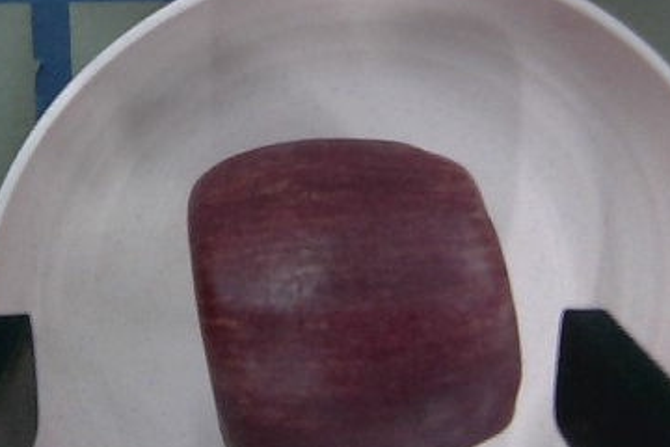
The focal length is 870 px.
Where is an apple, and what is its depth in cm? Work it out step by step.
Location: (350, 338)
Edges: (202, 339), (508, 282)
Size in pixels = sqrt((508 - 202)**2 + (339 - 282)**2) = 311 px
True size ~ 6.0 cm
Depth = focal length * true size / size in pixels = 870 * 6.0 / 311 = 16.8 cm
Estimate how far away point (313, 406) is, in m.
0.163
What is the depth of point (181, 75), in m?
0.219
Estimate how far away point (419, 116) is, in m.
0.231
